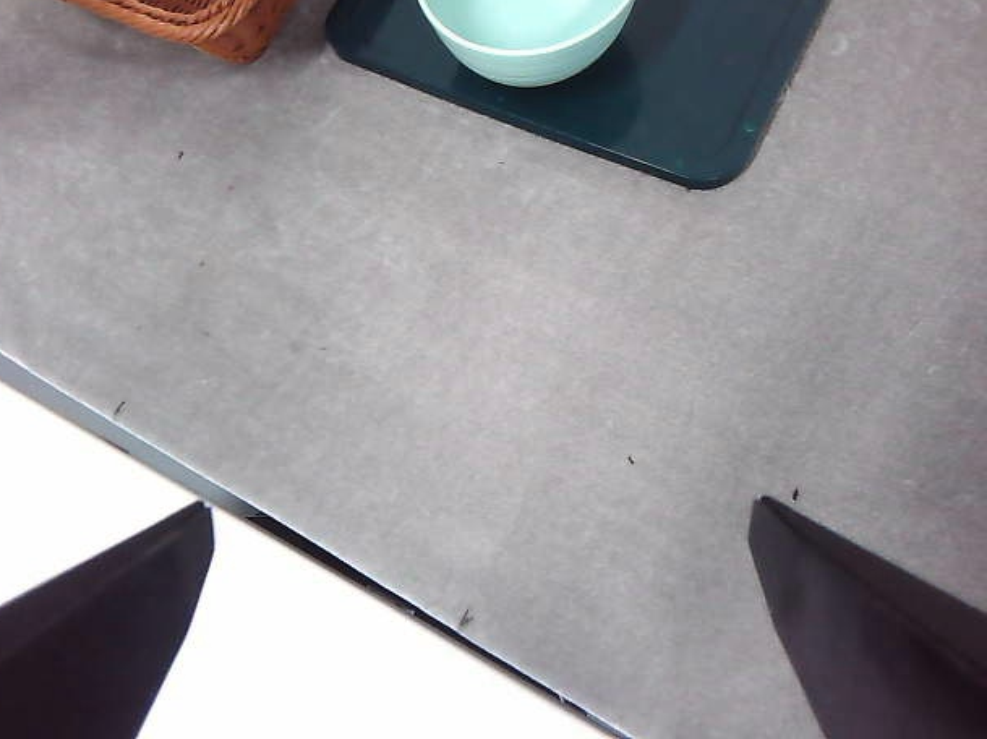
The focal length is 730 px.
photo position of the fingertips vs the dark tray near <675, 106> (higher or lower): lower
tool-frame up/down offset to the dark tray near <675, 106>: 0.05 m up
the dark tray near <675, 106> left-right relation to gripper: right
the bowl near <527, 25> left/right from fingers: 0.03 m right
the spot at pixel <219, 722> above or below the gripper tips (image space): below
